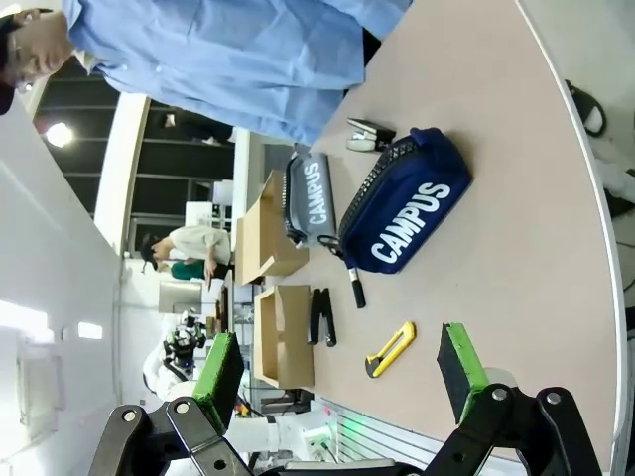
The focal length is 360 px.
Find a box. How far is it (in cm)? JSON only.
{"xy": [283, 354], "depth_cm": 79.0}
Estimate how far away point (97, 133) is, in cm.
528.3
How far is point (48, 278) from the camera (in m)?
2.622
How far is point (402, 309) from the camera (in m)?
0.482
